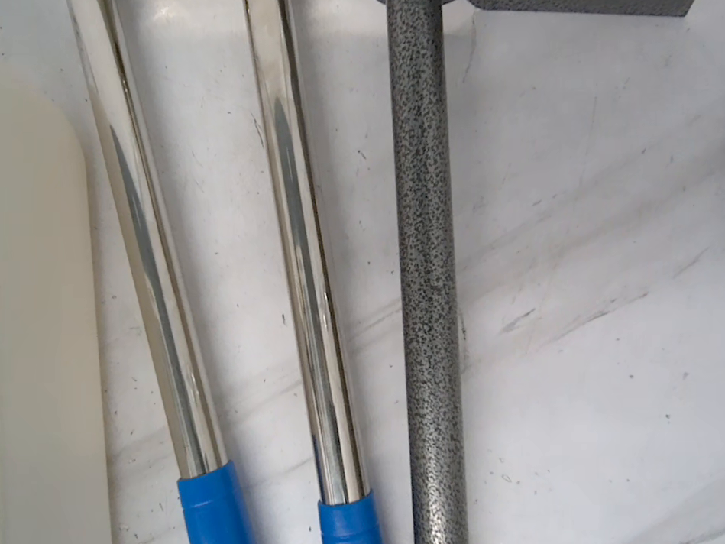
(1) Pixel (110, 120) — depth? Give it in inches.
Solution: 9.6
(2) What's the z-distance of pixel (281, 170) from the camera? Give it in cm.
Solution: 22.7
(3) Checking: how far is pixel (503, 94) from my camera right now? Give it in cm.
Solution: 23.6
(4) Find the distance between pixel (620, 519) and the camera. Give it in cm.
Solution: 21.0
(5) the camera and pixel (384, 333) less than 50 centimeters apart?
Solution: Yes.
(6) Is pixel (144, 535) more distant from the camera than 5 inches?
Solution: Yes.
